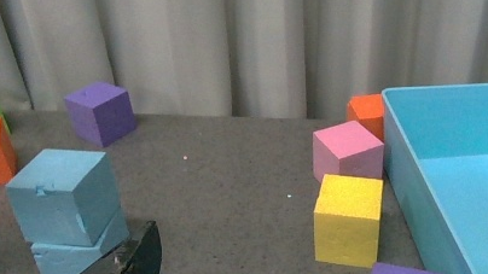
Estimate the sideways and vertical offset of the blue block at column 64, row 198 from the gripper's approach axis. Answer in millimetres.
left by 198 millimeters, then down by 164 millimeters
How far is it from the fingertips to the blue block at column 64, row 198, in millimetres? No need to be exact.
approximately 336 millimeters
